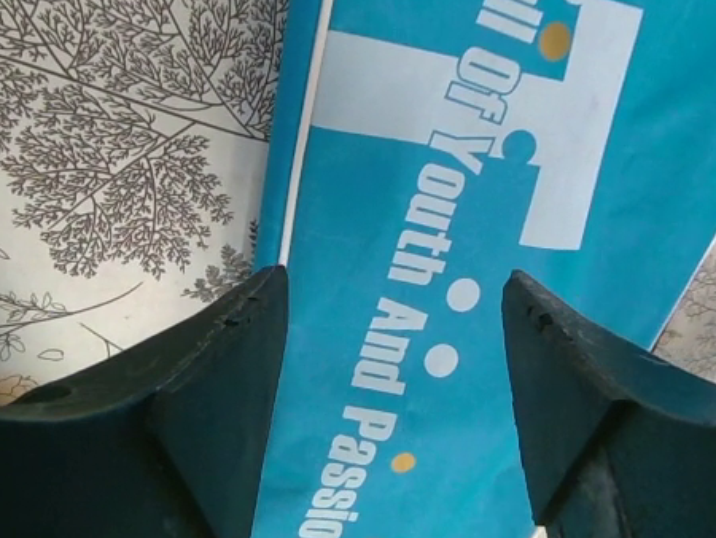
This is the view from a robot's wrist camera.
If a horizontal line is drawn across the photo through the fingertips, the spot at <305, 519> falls below it.
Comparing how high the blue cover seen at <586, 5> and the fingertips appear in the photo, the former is higher.
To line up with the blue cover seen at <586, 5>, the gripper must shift right.
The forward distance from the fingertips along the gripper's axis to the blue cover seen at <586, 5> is 3.5 in.
